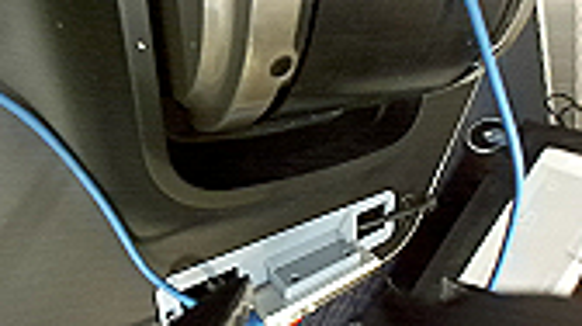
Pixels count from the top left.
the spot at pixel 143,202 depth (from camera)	6.2 inches.
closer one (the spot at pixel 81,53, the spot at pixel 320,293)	The spot at pixel 81,53.
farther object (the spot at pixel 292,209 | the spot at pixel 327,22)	The spot at pixel 292,209.
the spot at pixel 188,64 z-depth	4.2 inches.
